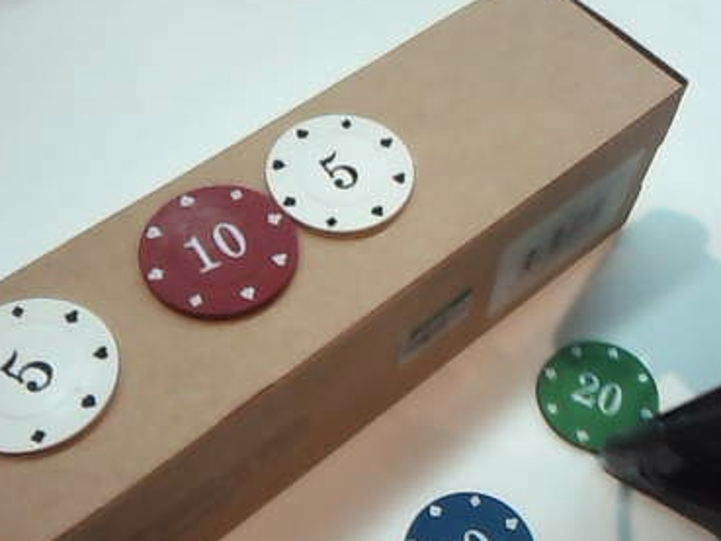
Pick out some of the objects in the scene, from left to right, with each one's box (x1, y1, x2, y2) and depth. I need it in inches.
red poker chip: [139, 186, 299, 318]; 8.5 in
white poker chip: [266, 115, 414, 234]; 9.0 in

